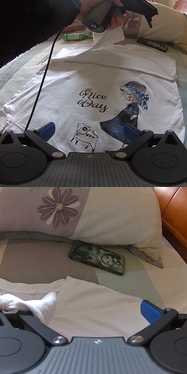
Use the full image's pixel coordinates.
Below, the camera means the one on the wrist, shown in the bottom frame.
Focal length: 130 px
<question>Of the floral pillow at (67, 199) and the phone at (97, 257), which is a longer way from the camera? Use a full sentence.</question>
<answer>Between the floral pillow at (67, 199) and the phone at (97, 257), the greater distance from the camera belongs to the phone.</answer>
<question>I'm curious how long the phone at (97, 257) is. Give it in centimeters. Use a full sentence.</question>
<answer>The span of the phone at (97, 257) along its longest direction is 16 cm.</answer>
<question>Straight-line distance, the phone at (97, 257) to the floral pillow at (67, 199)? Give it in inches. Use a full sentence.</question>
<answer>Measured point to point, the phone at (97, 257) and the floral pillow at (67, 199) are 7 in apart.</answer>
